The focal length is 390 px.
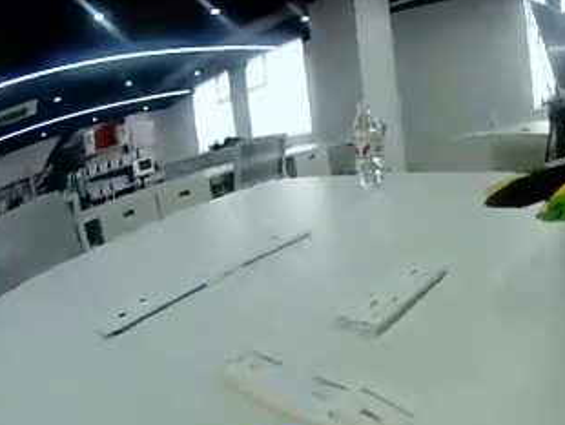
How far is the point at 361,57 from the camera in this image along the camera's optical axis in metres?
4.107

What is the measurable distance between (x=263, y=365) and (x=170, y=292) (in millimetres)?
216

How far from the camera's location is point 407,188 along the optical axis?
0.710 meters

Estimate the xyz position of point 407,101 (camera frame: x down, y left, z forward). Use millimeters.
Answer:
(-1587, -1647, 5059)

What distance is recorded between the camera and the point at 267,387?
21.2 cm

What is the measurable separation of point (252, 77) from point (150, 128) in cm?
219.0

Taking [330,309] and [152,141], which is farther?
[152,141]

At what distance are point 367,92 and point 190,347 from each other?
4266 millimetres

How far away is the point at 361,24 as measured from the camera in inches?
160.60

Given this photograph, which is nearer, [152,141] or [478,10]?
[478,10]

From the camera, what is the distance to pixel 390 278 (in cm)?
31.5

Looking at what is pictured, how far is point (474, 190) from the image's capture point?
0.588m

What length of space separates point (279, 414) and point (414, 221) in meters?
0.355

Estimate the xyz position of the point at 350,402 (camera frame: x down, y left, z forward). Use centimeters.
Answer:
(9.6, -3.0, 17.9)

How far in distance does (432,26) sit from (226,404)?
215.87 inches

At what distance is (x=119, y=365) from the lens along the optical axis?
0.936 ft

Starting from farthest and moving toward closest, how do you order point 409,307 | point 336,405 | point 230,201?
point 230,201, point 409,307, point 336,405

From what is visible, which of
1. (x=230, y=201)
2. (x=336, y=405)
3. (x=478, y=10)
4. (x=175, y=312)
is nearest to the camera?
(x=336, y=405)

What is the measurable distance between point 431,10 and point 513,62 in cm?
139.7

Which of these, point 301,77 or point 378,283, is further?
point 301,77

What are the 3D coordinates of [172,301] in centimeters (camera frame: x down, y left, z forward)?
(8.7, 12.2, 39.4)

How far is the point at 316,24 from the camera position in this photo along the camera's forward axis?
4468 millimetres

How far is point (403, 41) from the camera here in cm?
491.9
